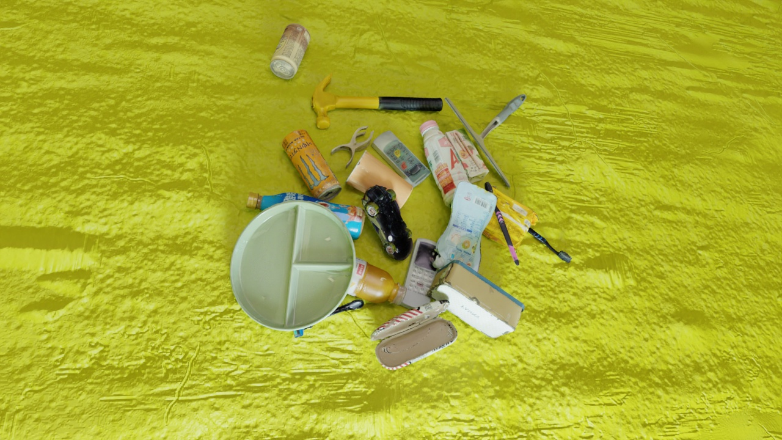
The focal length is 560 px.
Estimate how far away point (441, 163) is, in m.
1.167
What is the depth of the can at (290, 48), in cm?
121.4
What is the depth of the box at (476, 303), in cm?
105.9
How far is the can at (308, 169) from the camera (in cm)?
110.8
